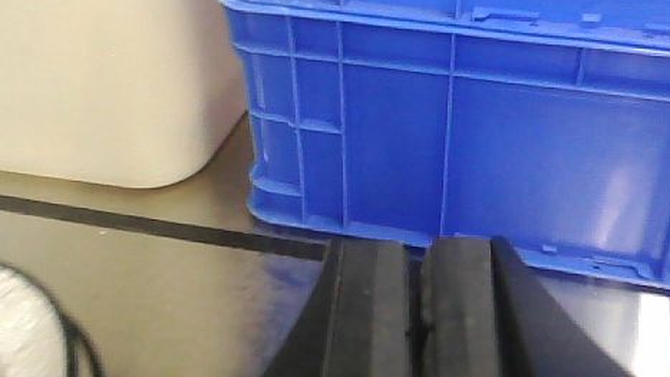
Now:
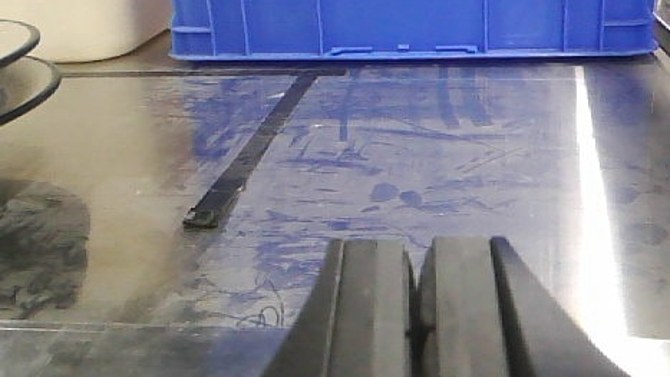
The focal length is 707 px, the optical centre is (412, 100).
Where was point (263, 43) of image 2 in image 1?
[366, 215]
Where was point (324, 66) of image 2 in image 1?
hidden
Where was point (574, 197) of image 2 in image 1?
out of view
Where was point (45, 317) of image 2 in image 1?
out of view
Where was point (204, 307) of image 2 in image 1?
out of view
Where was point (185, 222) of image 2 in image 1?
out of view
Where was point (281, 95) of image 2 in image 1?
hidden
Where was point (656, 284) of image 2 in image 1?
out of view
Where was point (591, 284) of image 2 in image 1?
out of view
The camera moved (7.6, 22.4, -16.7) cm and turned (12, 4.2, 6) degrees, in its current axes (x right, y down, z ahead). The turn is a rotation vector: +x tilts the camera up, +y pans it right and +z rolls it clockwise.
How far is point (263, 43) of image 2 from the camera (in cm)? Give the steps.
In image 1: (366, 215)
Lens distortion: small
Corrected for the turn = (366, 215) rotated by (-12, -4.2, -6) degrees = (330, 383)
Disparity in y = 383 - 43 = 340 px
Pixels from centre = 383 - 100 = 283 px
Depth = (focal length * move down - pixels from centre * move ahead) / disparity = (707 * 22.4 - 283 * (-16.7)) / 340 = (15836.8 - (-4726.1)) / 340 = 20562.9 / 340 = 60.5 cm
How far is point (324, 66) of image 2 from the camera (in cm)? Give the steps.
In image 1: hidden, so can't triangulate
Estimated depth: about 59.6 cm
